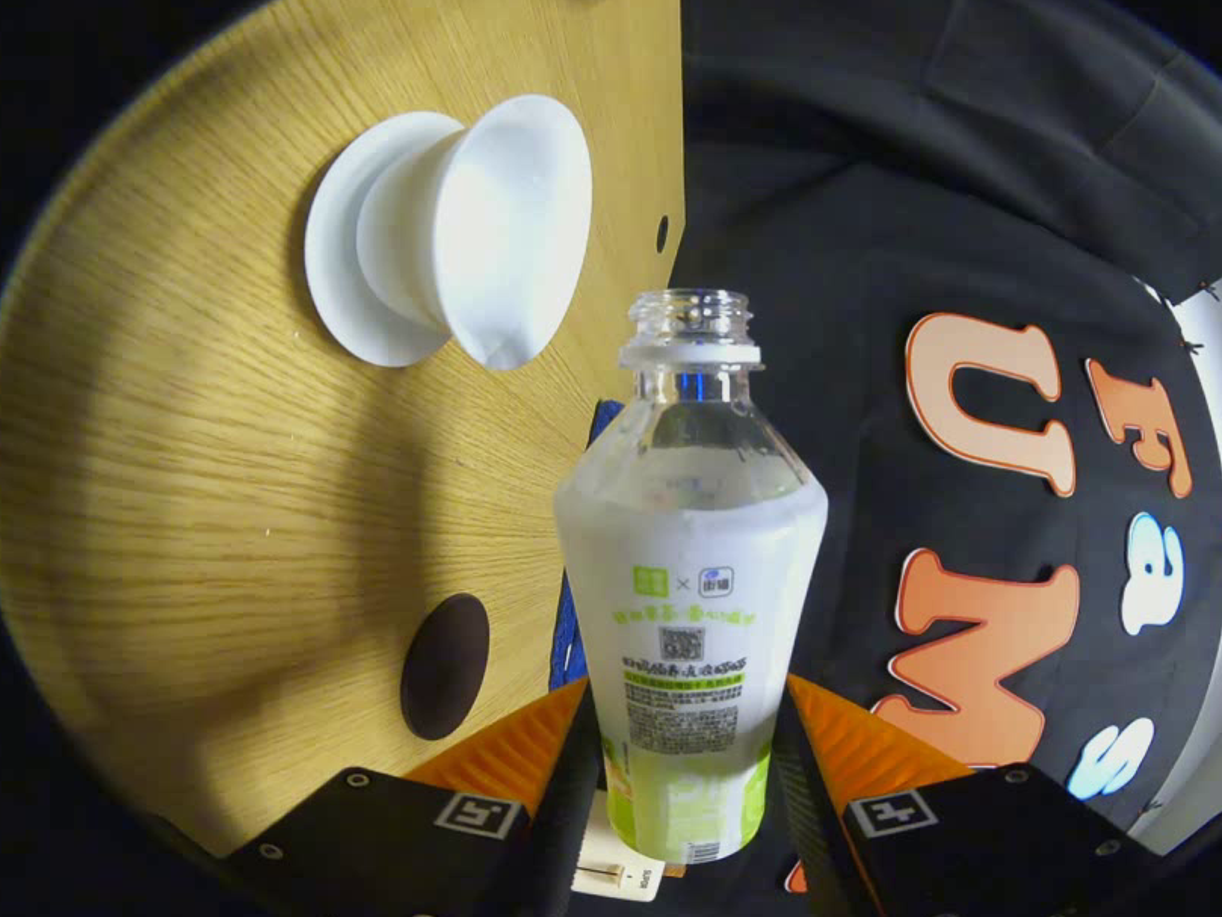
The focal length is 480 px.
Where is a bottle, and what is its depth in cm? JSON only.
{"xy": [692, 574], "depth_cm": 8.5}
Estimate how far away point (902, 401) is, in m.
0.619
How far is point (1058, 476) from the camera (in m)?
0.584
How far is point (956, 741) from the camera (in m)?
0.478
